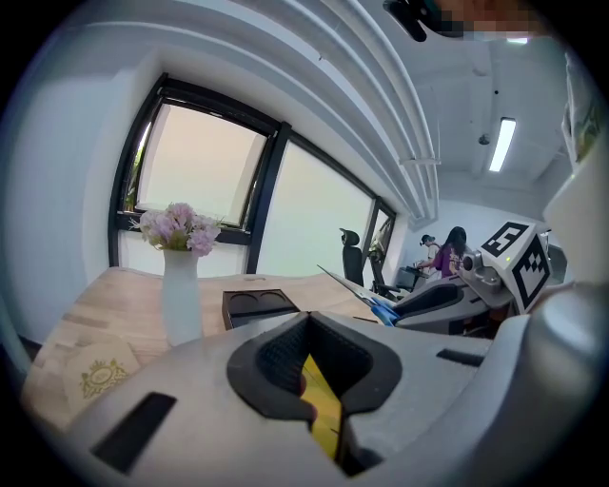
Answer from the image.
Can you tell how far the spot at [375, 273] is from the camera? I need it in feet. 4.9 ft.
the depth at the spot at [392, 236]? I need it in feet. 8.5 ft.
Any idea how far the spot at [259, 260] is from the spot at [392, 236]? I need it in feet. ~8.4 ft
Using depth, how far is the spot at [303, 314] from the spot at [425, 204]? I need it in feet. Best guess: 10.0 ft.
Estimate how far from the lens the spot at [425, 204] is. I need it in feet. Maybe 7.0 ft.
